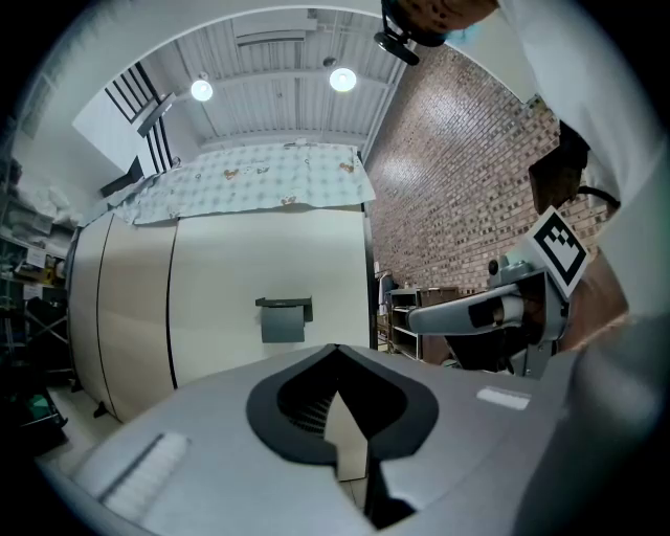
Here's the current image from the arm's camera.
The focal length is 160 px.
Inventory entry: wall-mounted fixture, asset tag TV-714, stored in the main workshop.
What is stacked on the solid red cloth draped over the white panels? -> The cloth over the panels isn't solid red; it's a pale checked cloth with small printed figures.
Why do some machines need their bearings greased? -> Grease reduces friction and wear between the moving parts and helps keep out dirt and moisture.
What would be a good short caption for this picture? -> Fisheye view of a workshop with white panels
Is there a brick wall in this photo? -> Yes, there is.
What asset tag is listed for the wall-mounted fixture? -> The asset tag listed is TV-714.
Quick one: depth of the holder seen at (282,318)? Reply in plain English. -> The holder seen at (282,318) has a depth from the camera of 0.45 metres.
